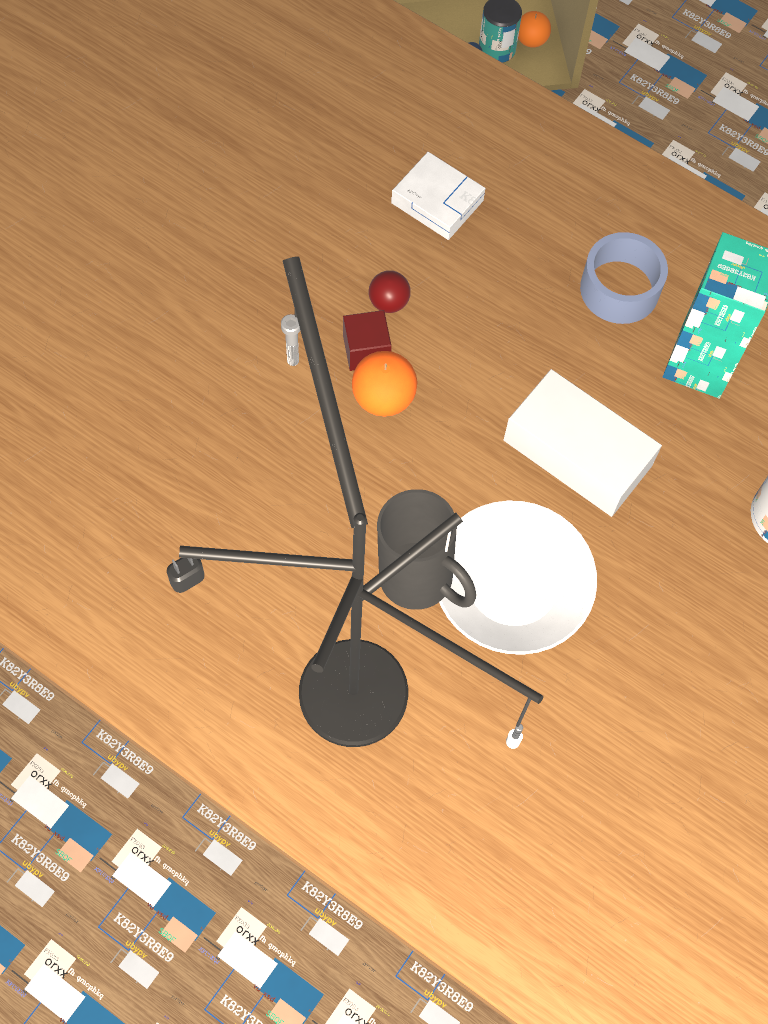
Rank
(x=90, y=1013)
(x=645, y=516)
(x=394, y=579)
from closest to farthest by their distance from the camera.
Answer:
(x=394, y=579)
(x=645, y=516)
(x=90, y=1013)

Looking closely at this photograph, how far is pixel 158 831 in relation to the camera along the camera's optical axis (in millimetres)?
2237

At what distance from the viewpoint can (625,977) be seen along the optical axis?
1373mm

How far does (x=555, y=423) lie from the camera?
154.0cm

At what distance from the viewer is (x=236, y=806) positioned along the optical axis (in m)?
1.426

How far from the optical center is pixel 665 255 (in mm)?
1693

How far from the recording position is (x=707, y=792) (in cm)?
144.5

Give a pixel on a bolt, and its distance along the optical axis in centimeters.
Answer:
(291, 338), 112.0 centimeters

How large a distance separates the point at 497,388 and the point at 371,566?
0.257 meters

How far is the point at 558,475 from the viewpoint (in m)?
1.567

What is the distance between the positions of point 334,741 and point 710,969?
42.3 centimetres

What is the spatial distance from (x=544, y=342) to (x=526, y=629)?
0.348 metres

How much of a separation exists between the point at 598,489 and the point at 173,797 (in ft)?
3.384

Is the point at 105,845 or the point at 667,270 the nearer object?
the point at 667,270

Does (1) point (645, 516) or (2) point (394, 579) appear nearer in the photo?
(2) point (394, 579)

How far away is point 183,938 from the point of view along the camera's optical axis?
85.64 inches

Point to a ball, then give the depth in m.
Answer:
(389,291), 1.611 m

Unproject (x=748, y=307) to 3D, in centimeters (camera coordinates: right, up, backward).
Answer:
(36.7, 20.6, -145.1)

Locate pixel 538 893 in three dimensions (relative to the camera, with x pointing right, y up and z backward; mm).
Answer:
(150, -371, -1402)
